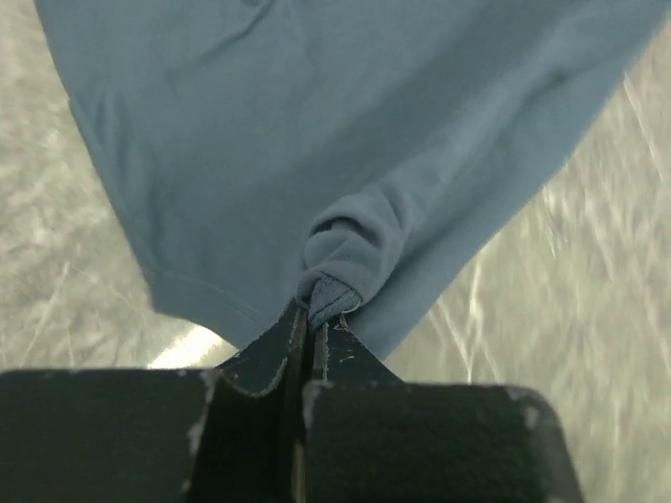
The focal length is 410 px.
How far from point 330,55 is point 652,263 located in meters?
0.368

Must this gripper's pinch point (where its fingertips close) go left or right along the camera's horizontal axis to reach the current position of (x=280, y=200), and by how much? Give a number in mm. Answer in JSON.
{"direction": "left", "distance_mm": 37}

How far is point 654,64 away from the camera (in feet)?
1.469

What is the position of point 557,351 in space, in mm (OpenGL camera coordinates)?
(199, -87, -363)

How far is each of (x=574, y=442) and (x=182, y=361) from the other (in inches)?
13.14

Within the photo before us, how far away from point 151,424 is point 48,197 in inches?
13.64

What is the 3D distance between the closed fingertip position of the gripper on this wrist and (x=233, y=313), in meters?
0.179

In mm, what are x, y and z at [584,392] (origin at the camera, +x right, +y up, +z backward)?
(223, -123, -361)

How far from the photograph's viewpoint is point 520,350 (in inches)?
14.04

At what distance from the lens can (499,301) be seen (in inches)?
14.22

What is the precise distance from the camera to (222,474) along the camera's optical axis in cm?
4.2

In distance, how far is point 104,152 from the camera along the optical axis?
31.7 centimetres

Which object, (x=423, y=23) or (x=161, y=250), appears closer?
(x=161, y=250)

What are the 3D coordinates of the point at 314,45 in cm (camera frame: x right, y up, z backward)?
(-1.7, 18.1, -35.4)

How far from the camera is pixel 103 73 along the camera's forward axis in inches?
12.88

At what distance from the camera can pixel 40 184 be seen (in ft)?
1.010

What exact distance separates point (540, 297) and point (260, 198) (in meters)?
0.263

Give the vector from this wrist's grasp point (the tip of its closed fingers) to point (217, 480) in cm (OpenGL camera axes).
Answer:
(-0.6, -0.5, 10.8)

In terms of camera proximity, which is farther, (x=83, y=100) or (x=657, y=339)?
(x=657, y=339)

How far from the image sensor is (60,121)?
1.047ft

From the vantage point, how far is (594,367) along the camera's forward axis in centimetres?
36.7

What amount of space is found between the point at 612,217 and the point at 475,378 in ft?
0.713

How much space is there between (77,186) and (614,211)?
19.06 inches

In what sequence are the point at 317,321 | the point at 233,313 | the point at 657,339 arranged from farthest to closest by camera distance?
the point at 657,339 > the point at 233,313 > the point at 317,321

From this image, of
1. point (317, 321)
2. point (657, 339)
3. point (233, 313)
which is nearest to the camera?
point (317, 321)

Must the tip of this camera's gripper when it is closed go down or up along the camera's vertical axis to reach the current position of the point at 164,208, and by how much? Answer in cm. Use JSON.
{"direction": "up", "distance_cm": 5.4}

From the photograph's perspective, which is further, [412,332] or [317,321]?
[412,332]
